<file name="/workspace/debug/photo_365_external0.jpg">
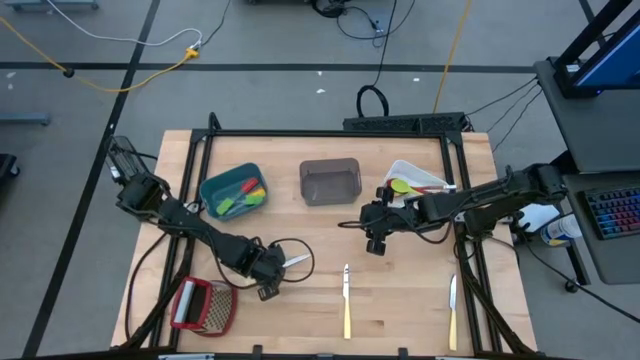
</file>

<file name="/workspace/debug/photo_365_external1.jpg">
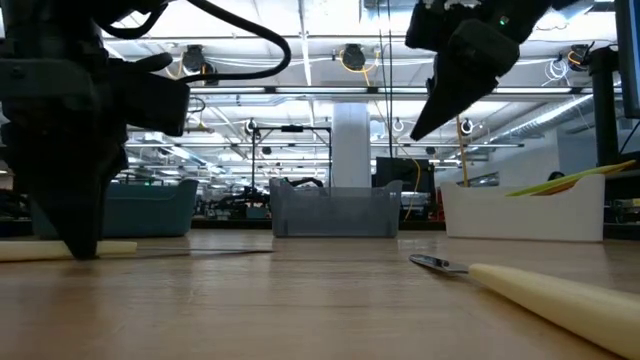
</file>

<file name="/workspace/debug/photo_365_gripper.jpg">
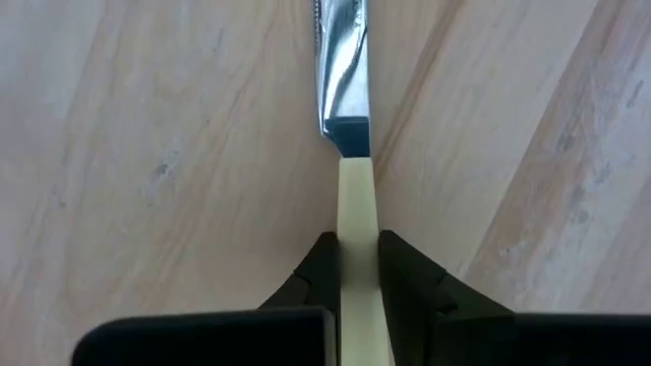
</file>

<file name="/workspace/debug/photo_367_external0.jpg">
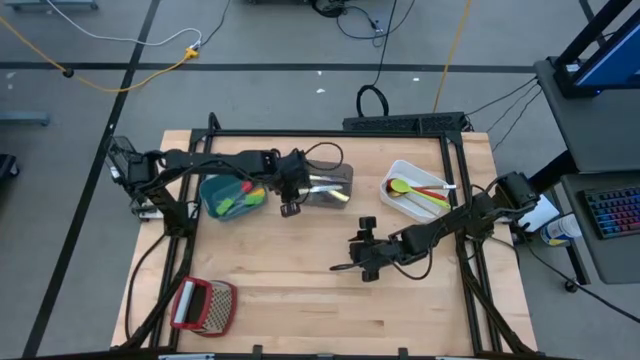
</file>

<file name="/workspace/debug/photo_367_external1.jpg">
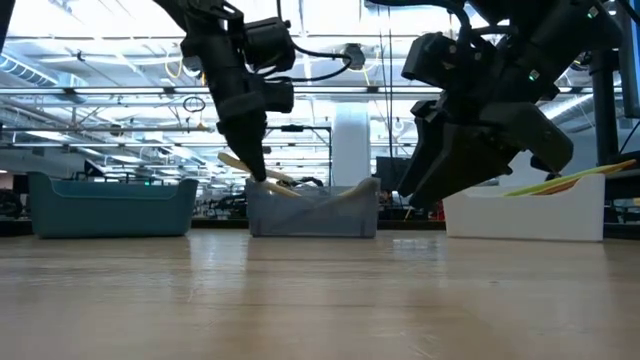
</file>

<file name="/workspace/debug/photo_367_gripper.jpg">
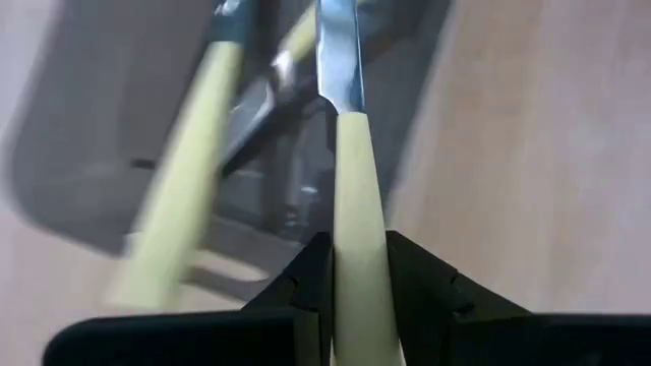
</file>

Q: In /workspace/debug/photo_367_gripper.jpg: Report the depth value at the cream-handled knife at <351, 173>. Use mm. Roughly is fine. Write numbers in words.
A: one hundred one millimetres
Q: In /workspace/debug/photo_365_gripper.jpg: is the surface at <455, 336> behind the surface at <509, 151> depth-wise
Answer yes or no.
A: no
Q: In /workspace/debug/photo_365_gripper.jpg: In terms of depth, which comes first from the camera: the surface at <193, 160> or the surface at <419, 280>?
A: the surface at <419, 280>
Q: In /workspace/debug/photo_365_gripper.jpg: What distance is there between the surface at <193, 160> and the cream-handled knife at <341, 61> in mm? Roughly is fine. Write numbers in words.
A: forty-nine millimetres
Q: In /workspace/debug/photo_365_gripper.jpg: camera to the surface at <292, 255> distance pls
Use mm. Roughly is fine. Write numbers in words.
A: ninety-nine millimetres
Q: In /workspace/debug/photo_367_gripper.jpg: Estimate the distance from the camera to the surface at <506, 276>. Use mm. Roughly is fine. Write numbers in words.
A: one hundred eighty-three millimetres
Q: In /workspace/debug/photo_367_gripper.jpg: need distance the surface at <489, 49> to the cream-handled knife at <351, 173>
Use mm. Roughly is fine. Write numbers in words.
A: one hundred forty-four millimetres
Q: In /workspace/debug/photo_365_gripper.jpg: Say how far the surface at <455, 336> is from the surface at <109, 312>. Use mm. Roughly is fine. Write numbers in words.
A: ninety-eight millimetres
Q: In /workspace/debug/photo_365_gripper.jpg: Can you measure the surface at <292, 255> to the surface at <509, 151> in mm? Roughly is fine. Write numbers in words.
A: seventy-three millimetres
